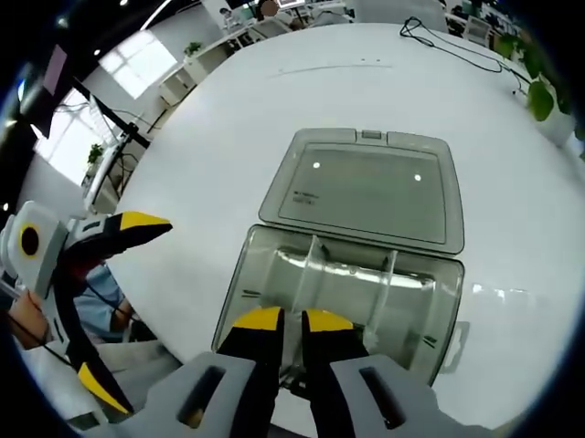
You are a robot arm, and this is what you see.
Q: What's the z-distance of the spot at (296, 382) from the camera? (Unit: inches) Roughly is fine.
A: Looks like 4 inches.
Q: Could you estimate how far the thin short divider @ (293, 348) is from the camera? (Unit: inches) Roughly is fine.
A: I'd estimate 6 inches.
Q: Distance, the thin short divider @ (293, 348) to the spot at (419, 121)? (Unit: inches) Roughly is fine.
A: They're about 12 inches apart.
